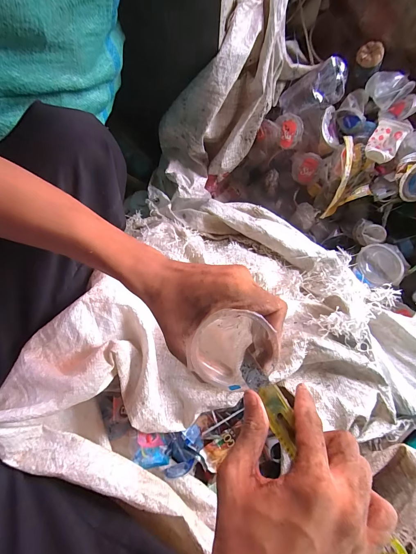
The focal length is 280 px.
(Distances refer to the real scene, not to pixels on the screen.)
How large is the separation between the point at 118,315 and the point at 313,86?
66.0cm

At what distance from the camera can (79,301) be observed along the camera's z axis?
37.6cm

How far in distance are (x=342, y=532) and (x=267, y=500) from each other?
4.3cm

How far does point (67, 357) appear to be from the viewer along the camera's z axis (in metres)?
0.36

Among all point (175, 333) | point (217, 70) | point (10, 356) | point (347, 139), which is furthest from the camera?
point (347, 139)

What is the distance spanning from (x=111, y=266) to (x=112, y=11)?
39.1 centimetres

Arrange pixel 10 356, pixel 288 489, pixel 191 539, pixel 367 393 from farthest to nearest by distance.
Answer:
pixel 367 393 > pixel 10 356 > pixel 191 539 > pixel 288 489

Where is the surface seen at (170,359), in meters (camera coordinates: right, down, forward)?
(-0.059, 0.131, 0.451)

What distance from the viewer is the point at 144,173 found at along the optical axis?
0.80 meters

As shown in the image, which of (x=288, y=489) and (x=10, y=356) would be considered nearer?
(x=288, y=489)

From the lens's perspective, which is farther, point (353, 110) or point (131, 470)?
point (353, 110)

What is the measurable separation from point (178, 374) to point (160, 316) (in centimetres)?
22.3

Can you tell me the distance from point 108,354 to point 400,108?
0.82m

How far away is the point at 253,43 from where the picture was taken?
20.75 inches

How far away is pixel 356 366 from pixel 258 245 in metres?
0.27

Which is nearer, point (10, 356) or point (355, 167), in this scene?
point (10, 356)

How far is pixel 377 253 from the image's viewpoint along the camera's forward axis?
24.73 inches

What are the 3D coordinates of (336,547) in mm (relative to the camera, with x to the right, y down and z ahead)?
(74, 156, 162)

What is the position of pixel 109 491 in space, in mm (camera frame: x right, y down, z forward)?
(-111, 241, 317)

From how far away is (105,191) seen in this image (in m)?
0.36

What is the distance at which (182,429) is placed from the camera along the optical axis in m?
0.40

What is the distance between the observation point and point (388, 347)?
520 millimetres

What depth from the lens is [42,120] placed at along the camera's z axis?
331 millimetres
